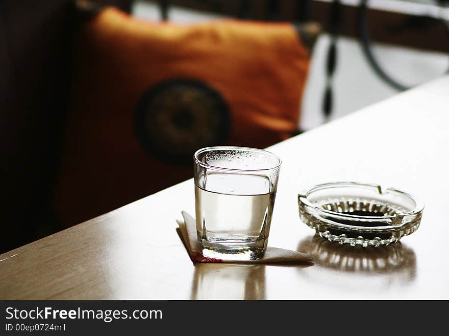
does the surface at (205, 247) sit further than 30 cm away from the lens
Yep
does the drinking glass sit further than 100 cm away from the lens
Nope
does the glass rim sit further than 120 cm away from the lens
Nope
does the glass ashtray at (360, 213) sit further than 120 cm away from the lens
Nope
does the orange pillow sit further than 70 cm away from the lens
Yep
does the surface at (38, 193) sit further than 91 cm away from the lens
Yep
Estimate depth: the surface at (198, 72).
Depth: 140.9 cm.
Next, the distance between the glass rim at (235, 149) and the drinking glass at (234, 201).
Close to 7.8 cm.
